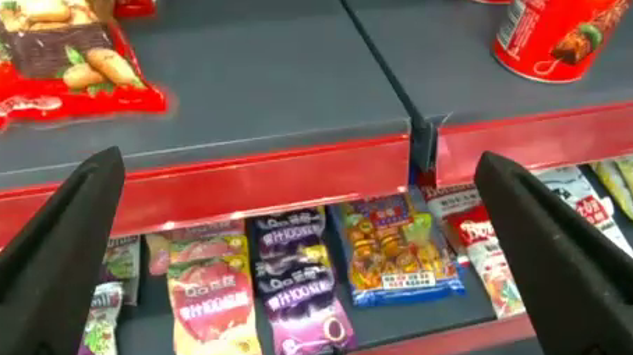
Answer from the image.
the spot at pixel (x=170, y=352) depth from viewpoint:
581 millimetres
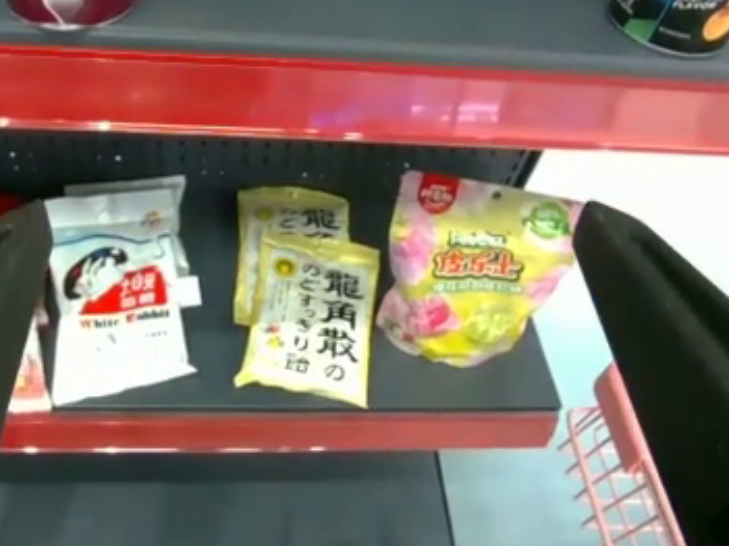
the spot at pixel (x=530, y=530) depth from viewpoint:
1233 millimetres
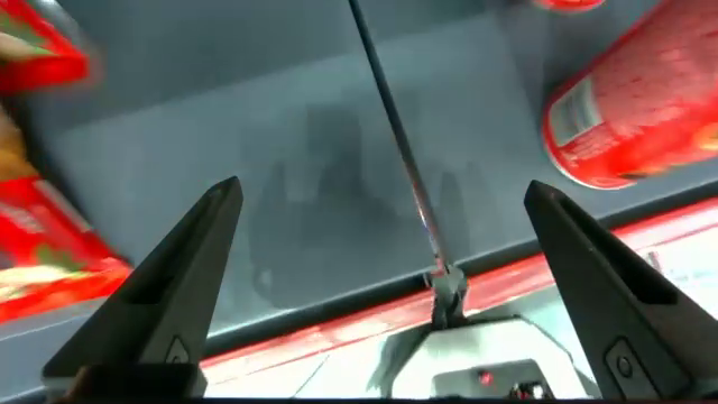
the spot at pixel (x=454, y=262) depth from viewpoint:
196 millimetres
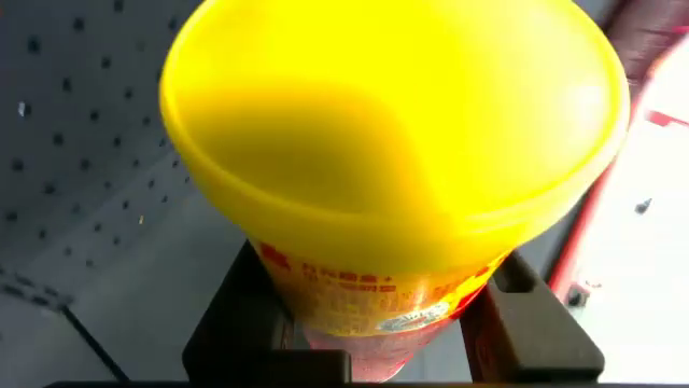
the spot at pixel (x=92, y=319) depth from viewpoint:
279 millimetres
